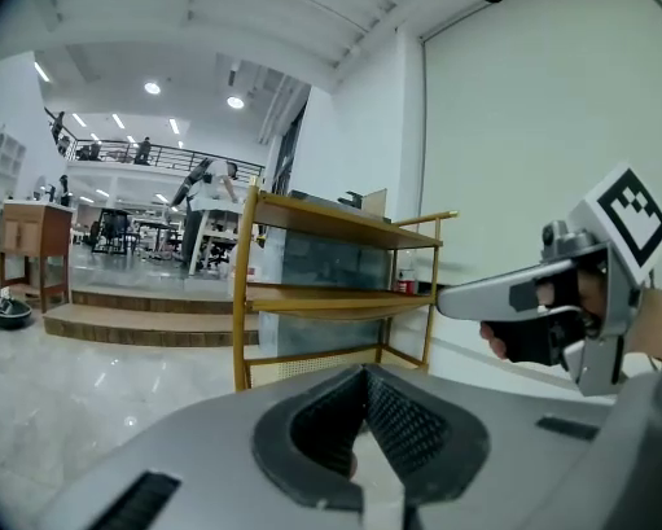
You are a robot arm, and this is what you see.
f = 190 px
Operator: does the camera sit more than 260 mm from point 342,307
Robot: Yes
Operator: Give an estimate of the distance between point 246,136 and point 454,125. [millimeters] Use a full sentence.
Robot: The distance of point 246,136 from point 454,125 is about 7449 mm.
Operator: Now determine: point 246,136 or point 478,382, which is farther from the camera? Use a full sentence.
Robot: From the camera's viewpoint, the farther of point 246,136 and point 478,382 is point 246,136.
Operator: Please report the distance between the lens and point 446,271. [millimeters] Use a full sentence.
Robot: The range from the camera to point 446,271 is 853 mm.
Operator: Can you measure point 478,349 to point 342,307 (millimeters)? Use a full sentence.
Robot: The Euclidean distance from point 478,349 to point 342,307 measures 527 mm.
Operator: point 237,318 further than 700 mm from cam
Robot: No
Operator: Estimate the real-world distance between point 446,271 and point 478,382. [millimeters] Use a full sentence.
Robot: Point 446,271 and point 478,382 sit about 523 mm from each other.
